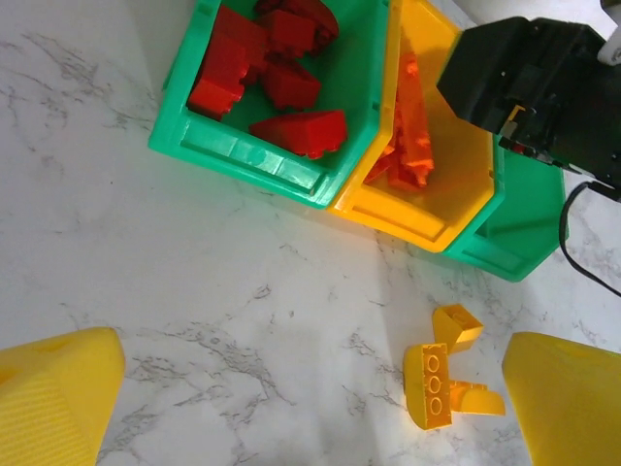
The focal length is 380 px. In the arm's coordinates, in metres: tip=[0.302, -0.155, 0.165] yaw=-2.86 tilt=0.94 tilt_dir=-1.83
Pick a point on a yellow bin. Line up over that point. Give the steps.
Yellow bin: at (430, 217)
Spot straight below the gripper: (160, 335)
Gap right in the image ≈ 0.183 m
Gap up in the image ≈ 0.090 m
Image right, in the arm's axes = (cos(yaw), sin(yaw)) = (cos(-2.86), sin(-2.86)) = (-0.961, -0.278)
Image up, in the arm's axes = (-sin(yaw), cos(yaw)) = (0.278, -0.961)
Move = gap right × image right + gap up × image up = 0.183 × (-0.961, -0.278) + 0.090 × (0.278, -0.961) = (-0.151, -0.137) m
New position = tip + move = (0.302, -0.155) + (-0.151, -0.137) = (0.151, -0.292) m
Length of the move = √((-0.151)² + (-0.137)²) = 0.204 m
Already lined up (within 0.02 m)? 0.204 ≥ 0.02, so no
